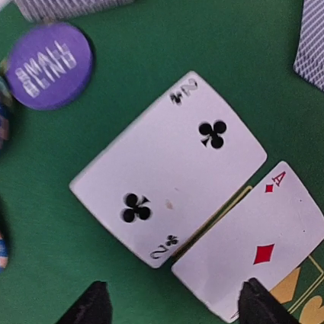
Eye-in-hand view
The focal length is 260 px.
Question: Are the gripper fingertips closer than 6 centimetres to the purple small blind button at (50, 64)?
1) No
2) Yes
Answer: 1

